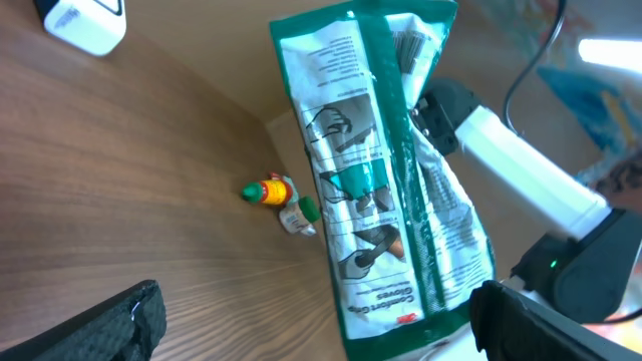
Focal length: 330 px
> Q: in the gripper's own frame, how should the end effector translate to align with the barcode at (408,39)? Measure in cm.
To face the barcode at (408,39) head-on, the hand should translate 6.3 centimetres right and 6.1 centimetres up.
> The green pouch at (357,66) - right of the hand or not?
yep
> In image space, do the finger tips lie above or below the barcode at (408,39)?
The finger tips appear below the barcode at (408,39) in the photo.
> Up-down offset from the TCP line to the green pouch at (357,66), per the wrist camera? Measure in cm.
The tool-frame vertical offset from the gripper line to the green pouch at (357,66) comes out to 4.3 centimetres up.
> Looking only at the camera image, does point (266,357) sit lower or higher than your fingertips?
Point (266,357) is lower in the camera image.
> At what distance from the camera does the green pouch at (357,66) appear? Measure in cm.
The camera's distance to the green pouch at (357,66) comes out to 23.3 centimetres.
